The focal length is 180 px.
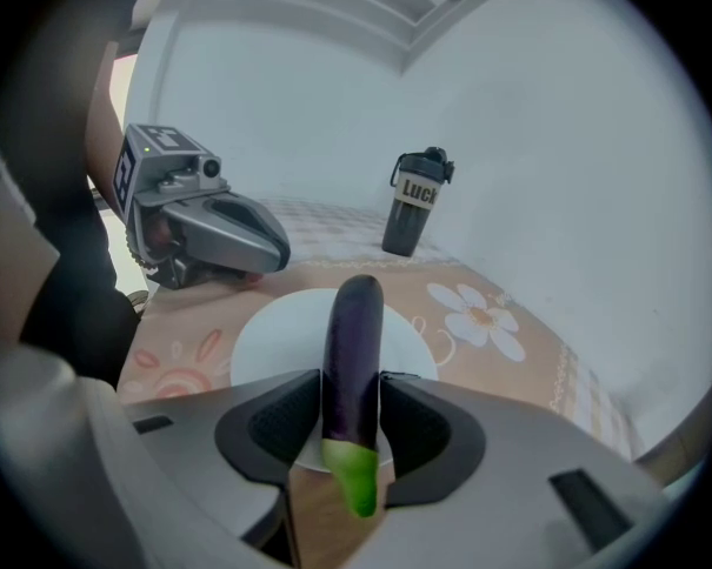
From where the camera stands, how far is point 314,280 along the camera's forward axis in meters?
0.216

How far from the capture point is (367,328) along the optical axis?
0.362 ft

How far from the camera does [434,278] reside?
12.23 inches

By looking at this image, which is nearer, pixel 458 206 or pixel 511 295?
pixel 511 295

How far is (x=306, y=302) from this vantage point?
0.168 m

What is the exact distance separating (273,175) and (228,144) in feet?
0.695

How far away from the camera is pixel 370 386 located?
0.098 meters

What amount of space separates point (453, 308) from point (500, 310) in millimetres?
122

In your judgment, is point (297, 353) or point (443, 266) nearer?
point (297, 353)

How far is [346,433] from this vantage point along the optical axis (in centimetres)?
8.3

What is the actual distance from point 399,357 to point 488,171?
515 millimetres

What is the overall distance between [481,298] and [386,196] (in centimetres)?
59.7

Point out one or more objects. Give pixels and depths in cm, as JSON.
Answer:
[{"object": "dark purple eggplant", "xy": [354, 352], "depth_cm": 10.4}, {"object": "white plate", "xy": [266, 335], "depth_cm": 12.4}]

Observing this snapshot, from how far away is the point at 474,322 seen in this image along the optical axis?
22.0 centimetres

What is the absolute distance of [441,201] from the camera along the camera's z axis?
497 mm

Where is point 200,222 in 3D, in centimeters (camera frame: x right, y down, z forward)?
(-10.8, -4.3, 9.5)

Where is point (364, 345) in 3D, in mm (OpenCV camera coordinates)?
(5, 38, 106)

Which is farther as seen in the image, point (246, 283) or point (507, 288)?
point (507, 288)
